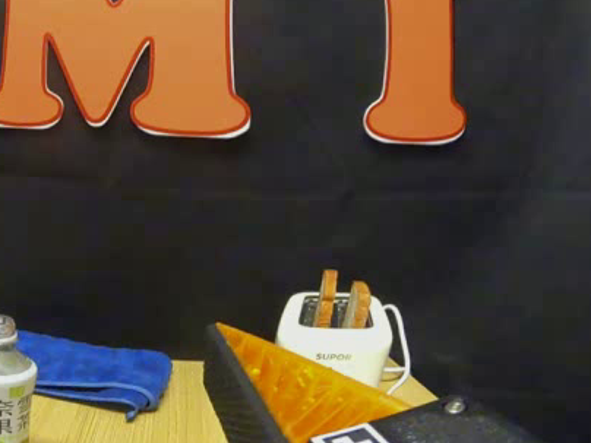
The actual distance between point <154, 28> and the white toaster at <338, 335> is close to 429 mm.
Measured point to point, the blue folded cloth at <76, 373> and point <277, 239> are 297 mm apart.
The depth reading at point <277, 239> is 572 mm.
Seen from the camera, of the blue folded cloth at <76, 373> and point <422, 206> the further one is point <422, 206>.
